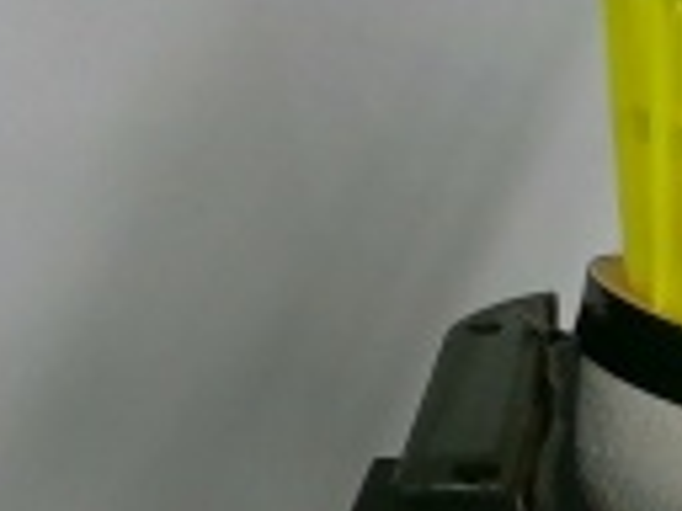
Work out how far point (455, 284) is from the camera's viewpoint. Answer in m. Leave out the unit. 0.23
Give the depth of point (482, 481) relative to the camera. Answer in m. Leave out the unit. 0.08
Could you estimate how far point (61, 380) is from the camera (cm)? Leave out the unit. 24
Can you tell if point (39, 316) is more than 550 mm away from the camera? no
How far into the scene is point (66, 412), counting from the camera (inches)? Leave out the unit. 9
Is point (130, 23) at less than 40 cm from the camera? yes
